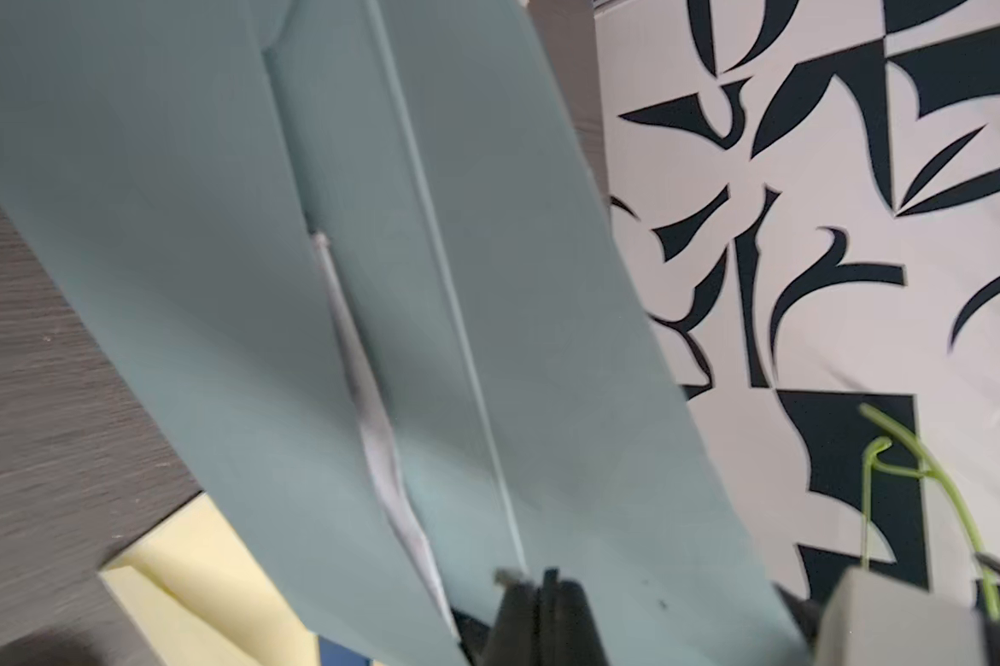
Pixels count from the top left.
In the gripper's frame, the envelope at (236, 648) sits relative to its pointing line, up or down, at 0.218 metres down.
Looking down the gripper's axis, the fingertips are behind the envelope at (236, 648) by 0.136 metres.
Relative to the jaws, the side-to-side position of the envelope at (236, 648) is 0.164 metres to the left.
